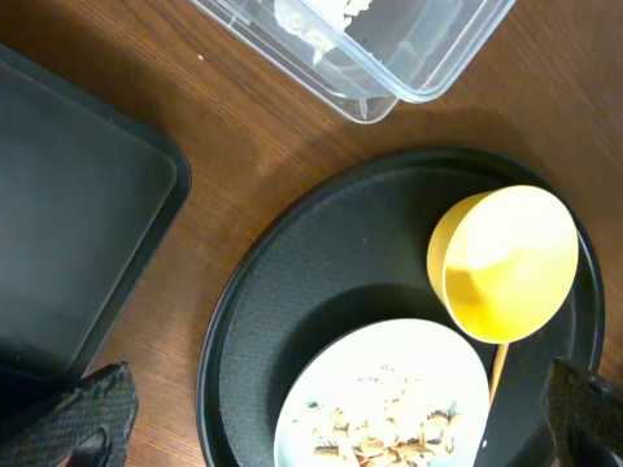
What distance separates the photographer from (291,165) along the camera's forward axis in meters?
0.30

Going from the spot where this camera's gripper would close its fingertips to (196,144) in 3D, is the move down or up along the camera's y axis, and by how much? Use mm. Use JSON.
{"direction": "up", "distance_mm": 92}

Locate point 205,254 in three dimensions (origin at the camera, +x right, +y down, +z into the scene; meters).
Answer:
(-0.072, 0.015, 0.296)

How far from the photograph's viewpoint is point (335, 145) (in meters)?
0.30

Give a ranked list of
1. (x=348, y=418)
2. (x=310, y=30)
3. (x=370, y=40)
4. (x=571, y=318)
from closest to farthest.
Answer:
(x=310, y=30) → (x=370, y=40) → (x=348, y=418) → (x=571, y=318)

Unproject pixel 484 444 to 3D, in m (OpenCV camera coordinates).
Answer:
(0.165, 0.201, 0.387)

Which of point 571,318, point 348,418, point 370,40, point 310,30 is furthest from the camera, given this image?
point 571,318

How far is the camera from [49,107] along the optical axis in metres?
0.26

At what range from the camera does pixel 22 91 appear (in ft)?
0.83

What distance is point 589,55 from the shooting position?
0.34 m

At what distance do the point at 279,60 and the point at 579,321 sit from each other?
1.171ft

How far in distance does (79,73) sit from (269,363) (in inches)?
8.99

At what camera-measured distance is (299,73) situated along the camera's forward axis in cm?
28.6

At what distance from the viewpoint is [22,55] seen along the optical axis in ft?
0.83

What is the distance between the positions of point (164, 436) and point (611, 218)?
0.43 m

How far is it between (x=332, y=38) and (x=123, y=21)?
144 millimetres

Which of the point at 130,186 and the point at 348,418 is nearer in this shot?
the point at 130,186

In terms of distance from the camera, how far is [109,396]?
8.8 cm

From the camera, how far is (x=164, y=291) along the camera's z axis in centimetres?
29.4

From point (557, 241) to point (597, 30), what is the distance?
18.8cm

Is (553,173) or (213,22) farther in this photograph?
(553,173)

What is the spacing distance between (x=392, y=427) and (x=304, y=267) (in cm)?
15.9

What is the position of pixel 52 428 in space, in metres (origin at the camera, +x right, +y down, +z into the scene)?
(-0.043, 0.032, 0.072)

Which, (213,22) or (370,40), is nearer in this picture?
(213,22)

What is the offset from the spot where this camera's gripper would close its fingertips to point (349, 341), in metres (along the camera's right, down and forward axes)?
(0.024, 0.049, 0.229)

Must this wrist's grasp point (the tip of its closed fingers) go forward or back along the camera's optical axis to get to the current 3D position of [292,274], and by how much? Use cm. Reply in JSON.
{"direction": "forward", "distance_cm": 21.7}

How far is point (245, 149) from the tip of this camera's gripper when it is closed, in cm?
22.0
